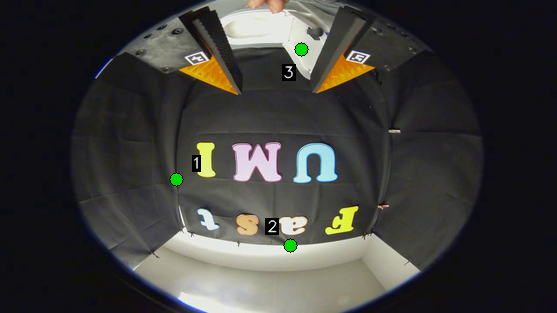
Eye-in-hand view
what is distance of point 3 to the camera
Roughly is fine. 52 cm
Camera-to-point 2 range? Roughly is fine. 107 cm
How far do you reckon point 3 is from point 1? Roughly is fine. 146 cm
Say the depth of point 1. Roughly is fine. 106 cm
